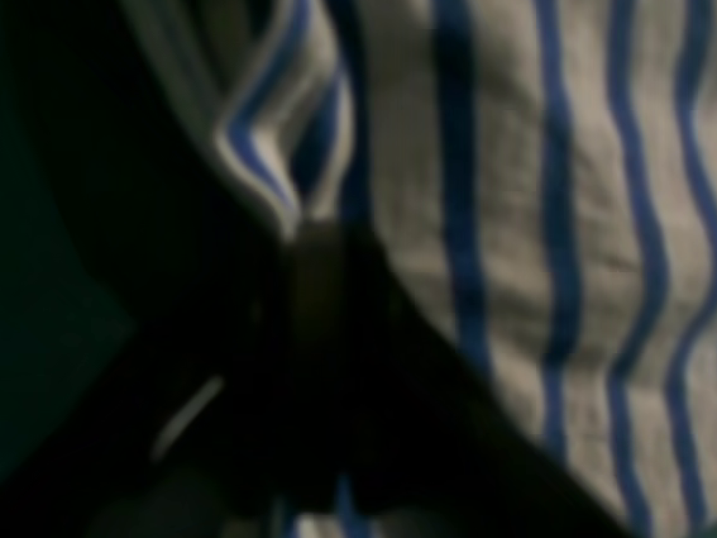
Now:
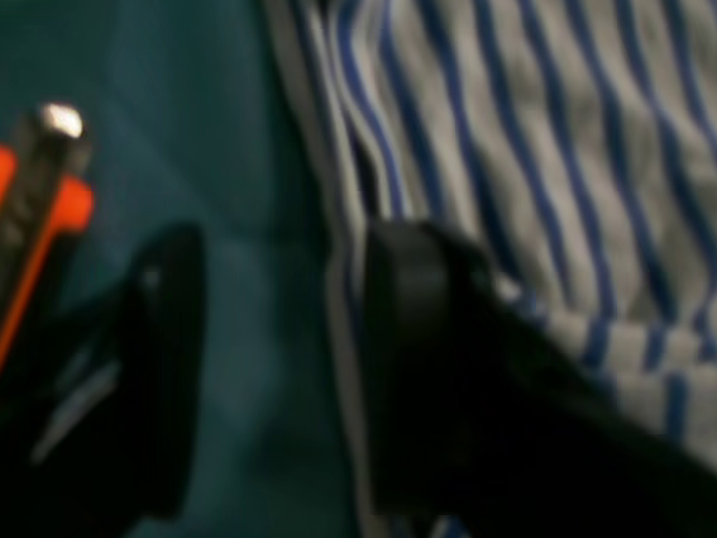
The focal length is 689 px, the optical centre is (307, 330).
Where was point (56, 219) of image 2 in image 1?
out of view
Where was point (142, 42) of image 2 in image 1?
out of view
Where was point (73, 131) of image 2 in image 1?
out of view
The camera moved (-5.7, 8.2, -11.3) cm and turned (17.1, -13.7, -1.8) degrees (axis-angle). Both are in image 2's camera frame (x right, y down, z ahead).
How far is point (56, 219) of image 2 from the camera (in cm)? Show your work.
Match in image 1: out of view, so can't triangulate
Depth ~ 18.2 cm
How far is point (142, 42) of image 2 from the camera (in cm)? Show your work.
Match in image 1: out of view, so can't triangulate
Depth ~ 20.5 cm
